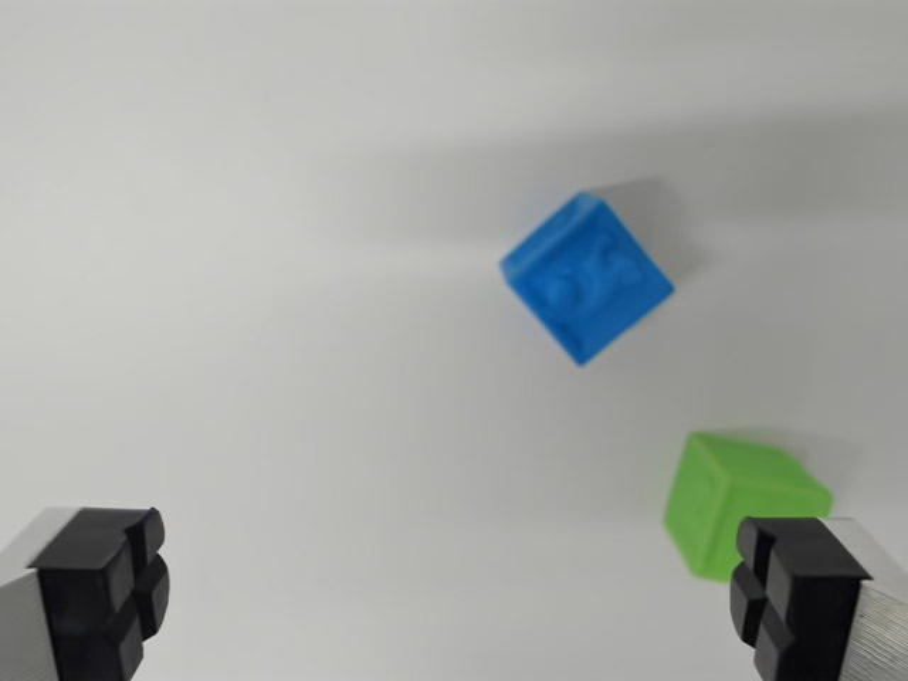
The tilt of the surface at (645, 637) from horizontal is 0°.
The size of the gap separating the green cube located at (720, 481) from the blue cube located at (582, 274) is 8.4 centimetres.
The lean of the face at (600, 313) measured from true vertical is 86°.
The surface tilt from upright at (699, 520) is 3°.
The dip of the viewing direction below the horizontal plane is 76°.
